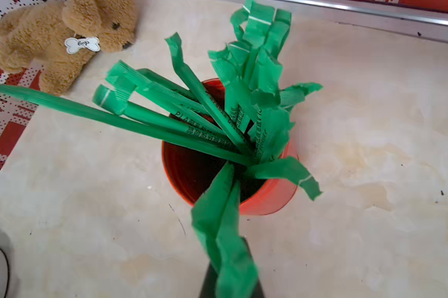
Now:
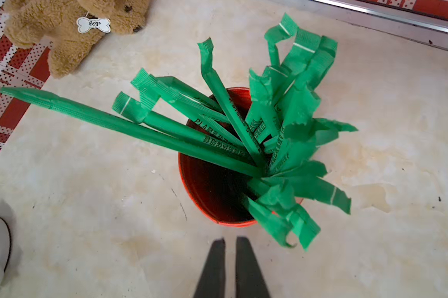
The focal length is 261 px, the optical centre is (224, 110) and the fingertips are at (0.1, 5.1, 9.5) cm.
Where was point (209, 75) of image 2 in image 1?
[182, 69]
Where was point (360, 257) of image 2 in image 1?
[366, 260]
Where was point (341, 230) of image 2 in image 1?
[344, 233]
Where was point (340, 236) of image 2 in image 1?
[343, 240]
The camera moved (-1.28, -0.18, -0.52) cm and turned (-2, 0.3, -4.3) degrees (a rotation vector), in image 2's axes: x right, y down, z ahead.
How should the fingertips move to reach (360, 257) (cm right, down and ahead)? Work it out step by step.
Same point in image 1: (366, 260)
Lens distortion: small, but non-square pixels can throw off triangulation
Depth by eye ≈ 28.8 cm
Right of the camera ≈ 15.0 cm
Down from the camera ≈ 15.1 cm
Offset = (right, down, depth) - fingertips = (15.0, 15.1, 28.8) - (0.1, 5.1, 9.5) = (14.9, 10.0, 19.3) cm
Is that point where the fingertips would close? no
